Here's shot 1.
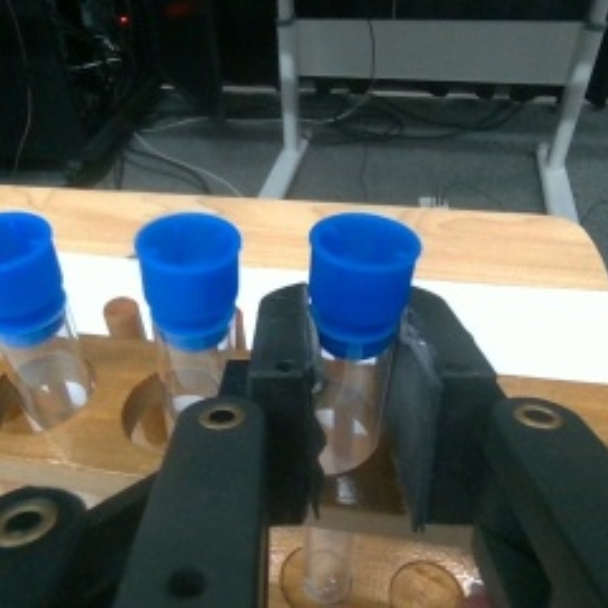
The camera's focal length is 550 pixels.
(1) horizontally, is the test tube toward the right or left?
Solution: left
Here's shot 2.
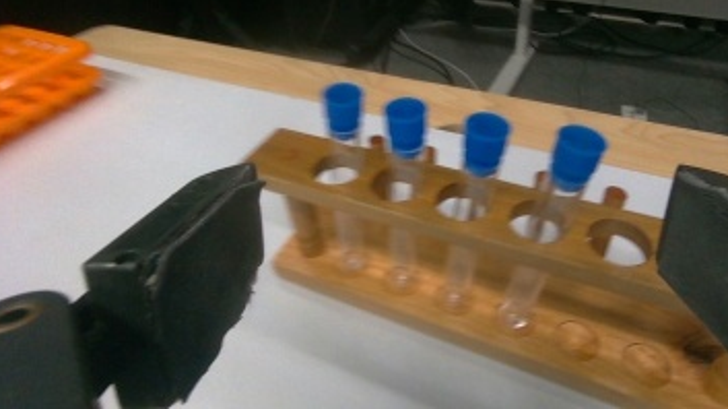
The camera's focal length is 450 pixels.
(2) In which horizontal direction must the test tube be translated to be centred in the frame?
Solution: left
